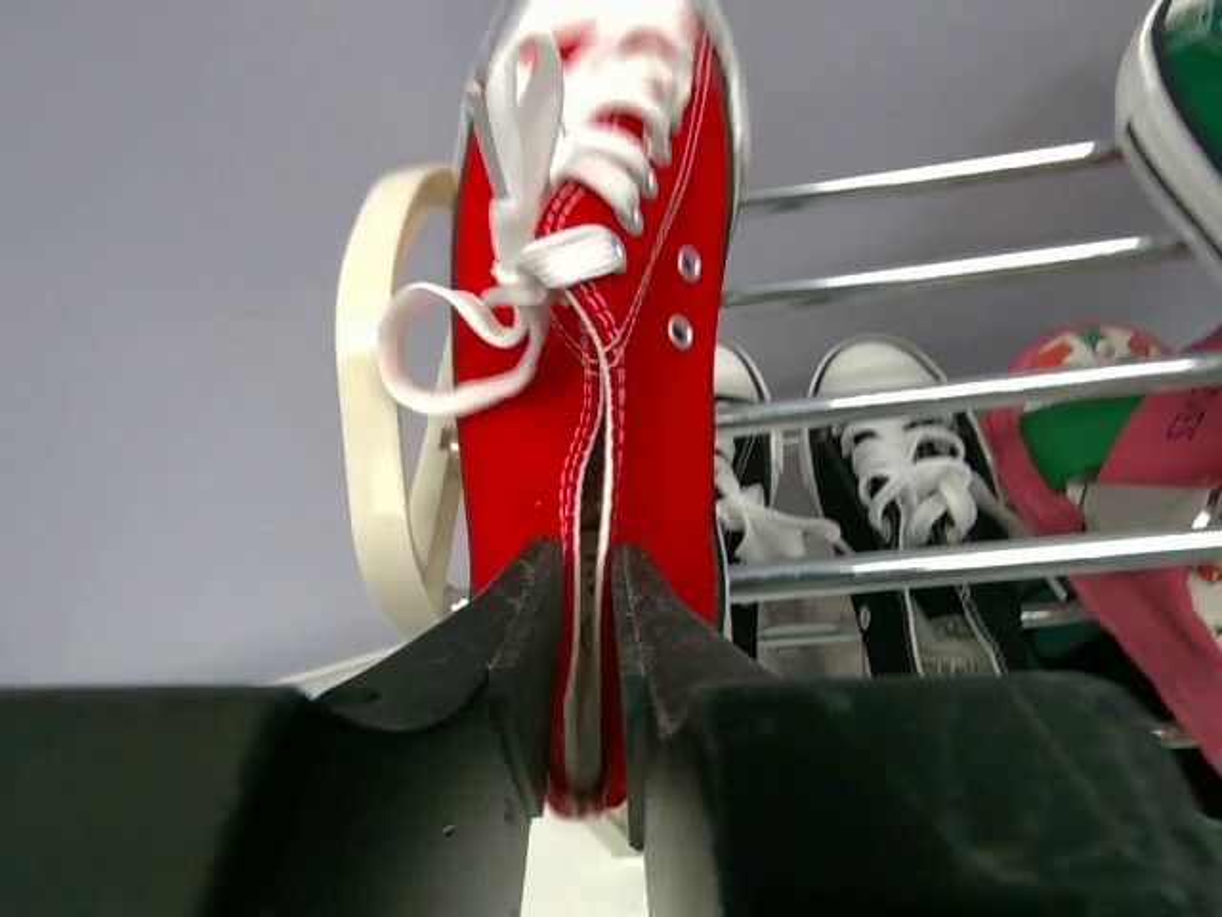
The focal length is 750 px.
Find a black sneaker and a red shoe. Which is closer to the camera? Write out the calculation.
Black sneaker: at (905, 482), depth ≈ 29.6 cm
Red shoe: at (600, 170), depth ≈ 17.2 cm
Comparison: 17.2 < 29.6
Closer to the camera: red shoe
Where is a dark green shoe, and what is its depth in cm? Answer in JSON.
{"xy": [1169, 86], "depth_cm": 25.4}
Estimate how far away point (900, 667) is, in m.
0.29
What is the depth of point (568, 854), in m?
0.49
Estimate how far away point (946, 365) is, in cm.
42.1
